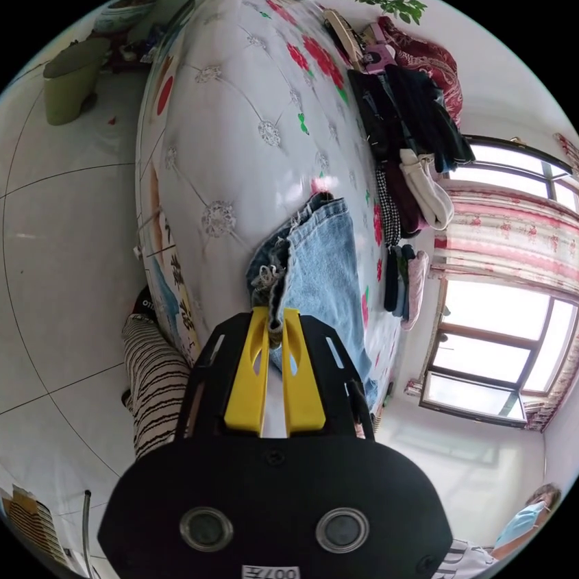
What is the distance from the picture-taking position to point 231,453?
0.134ft

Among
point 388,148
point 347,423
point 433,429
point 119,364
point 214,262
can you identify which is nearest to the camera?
point 347,423

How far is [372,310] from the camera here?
59.7cm

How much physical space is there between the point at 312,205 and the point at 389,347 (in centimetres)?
125.0

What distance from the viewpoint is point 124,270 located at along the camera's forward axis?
0.604 meters

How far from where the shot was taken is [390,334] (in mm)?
1119

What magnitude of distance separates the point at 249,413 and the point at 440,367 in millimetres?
2737

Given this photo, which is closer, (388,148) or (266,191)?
(266,191)

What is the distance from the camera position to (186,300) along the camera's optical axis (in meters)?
0.265

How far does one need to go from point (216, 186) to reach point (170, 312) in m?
0.306

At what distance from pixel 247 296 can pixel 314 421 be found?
0.145 metres

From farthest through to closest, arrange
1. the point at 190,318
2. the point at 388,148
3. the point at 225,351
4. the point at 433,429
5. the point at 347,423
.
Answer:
1. the point at 433,429
2. the point at 388,148
3. the point at 190,318
4. the point at 225,351
5. the point at 347,423

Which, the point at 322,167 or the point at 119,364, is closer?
the point at 322,167

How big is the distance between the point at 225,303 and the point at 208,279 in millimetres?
29

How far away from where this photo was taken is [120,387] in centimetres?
57.9

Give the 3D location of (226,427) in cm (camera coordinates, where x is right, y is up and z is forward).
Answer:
(-2.2, -4.9, 5.5)

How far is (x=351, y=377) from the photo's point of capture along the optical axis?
0.076 meters

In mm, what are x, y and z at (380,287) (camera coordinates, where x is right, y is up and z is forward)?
(335, 12, 669)

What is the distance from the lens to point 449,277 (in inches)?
55.41

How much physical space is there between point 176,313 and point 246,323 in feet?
0.972

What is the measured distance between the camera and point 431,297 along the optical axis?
1.625 metres

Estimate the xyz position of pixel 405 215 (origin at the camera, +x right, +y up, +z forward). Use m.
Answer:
(0.381, 0.248, 0.548)

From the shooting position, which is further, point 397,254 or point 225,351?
point 397,254
